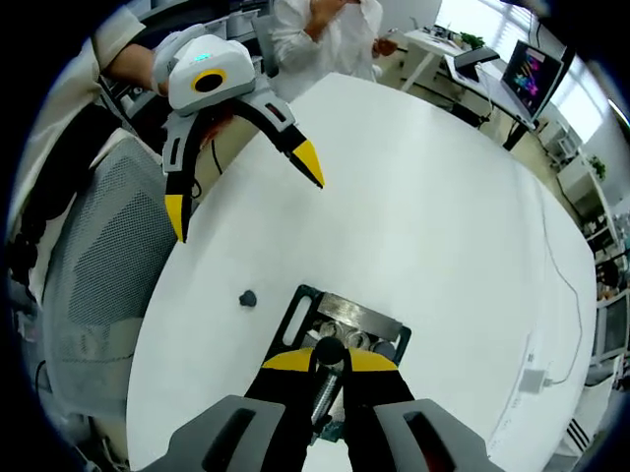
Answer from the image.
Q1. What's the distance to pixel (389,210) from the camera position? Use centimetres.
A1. roughly 25.6 centimeters

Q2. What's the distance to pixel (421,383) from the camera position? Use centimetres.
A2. roughly 18.7 centimeters

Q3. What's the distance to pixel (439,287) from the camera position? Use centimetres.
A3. roughly 22.5 centimeters

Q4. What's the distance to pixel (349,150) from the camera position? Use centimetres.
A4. roughly 28.8 centimeters

